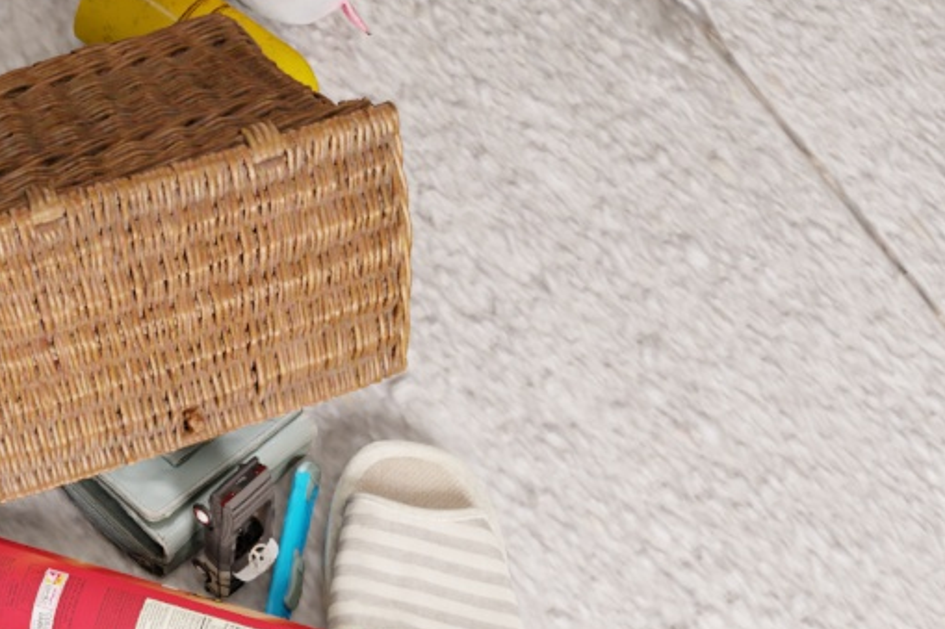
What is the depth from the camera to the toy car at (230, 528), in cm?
89.0
